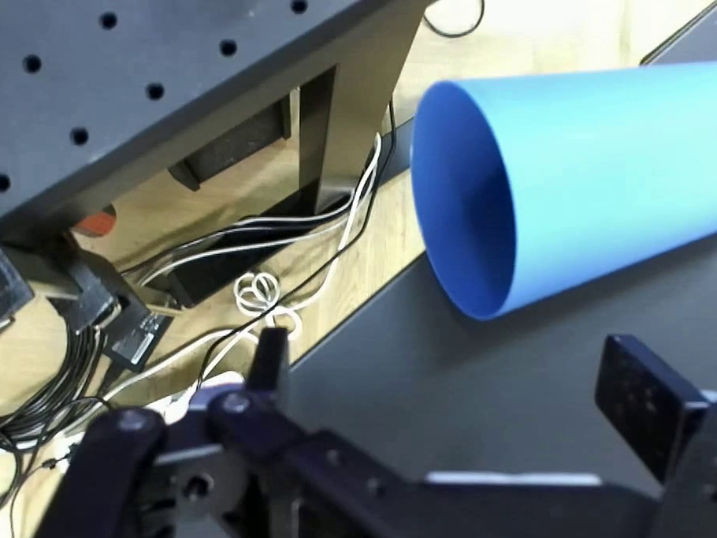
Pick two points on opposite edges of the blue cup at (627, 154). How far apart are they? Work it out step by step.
Actual size ≈ 6.7 cm
Edges: (621, 70), (635, 263)
Size in the image = √((635 − 621)² + (263 − 70)²) = 194 px
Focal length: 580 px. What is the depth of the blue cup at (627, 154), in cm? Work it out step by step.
Depth = focal length × actual size / size in the image = 580 × 6.7 / 194 = 20.0 cm
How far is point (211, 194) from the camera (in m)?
1.008
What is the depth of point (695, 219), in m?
0.204
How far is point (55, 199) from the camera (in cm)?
20.2
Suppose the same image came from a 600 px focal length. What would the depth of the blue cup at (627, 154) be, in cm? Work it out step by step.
Depth = focal length × actual size / size in the image = 600 × 6.7 / 194 = 20.7 cm
